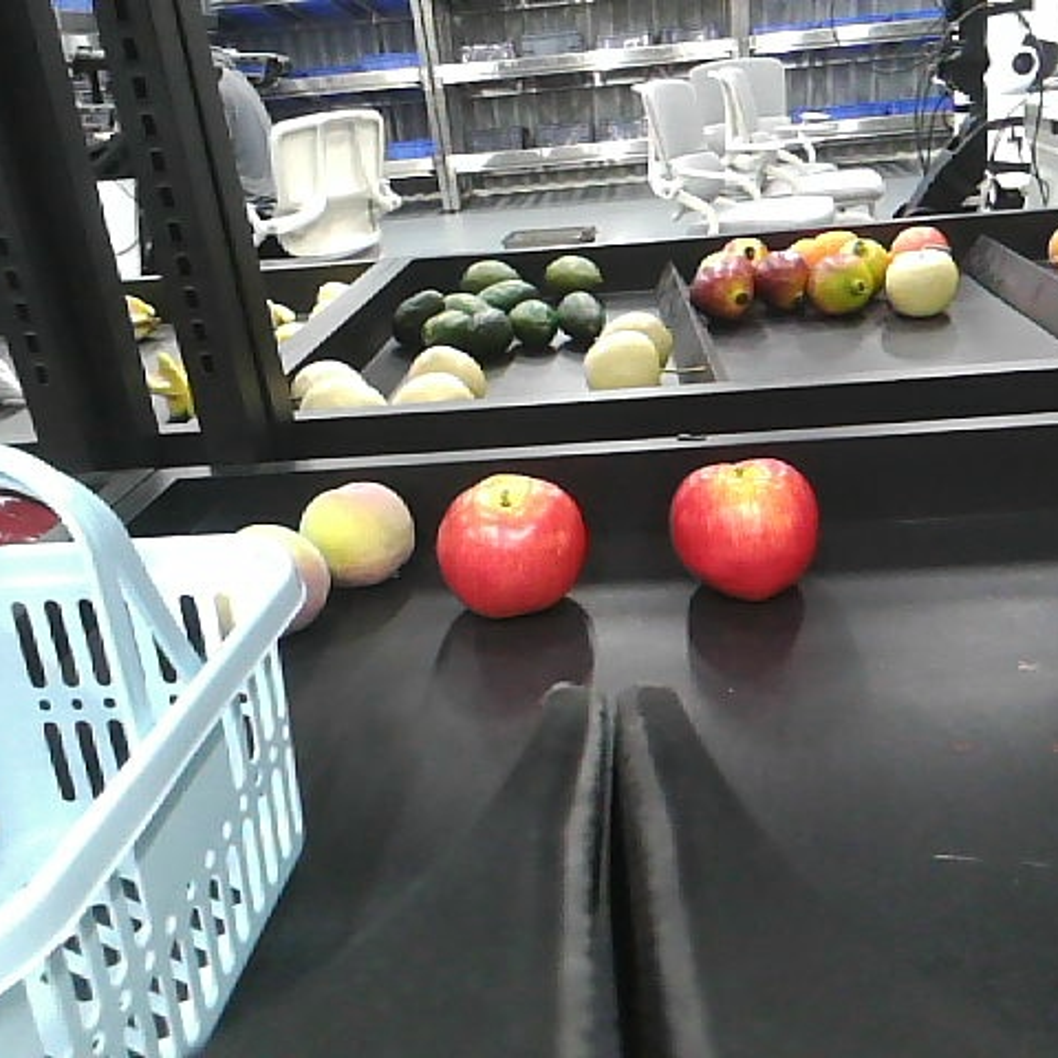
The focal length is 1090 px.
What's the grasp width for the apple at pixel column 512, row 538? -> That'd be about 9.9 centimeters.
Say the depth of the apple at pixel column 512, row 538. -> About 69.4 centimeters.
